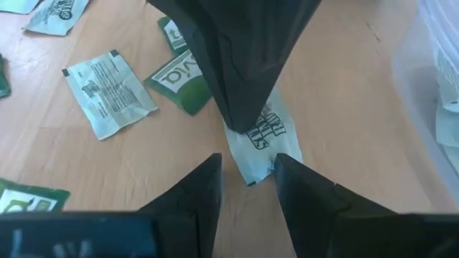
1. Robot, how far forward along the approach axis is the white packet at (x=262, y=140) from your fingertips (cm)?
Close to 0.9cm.
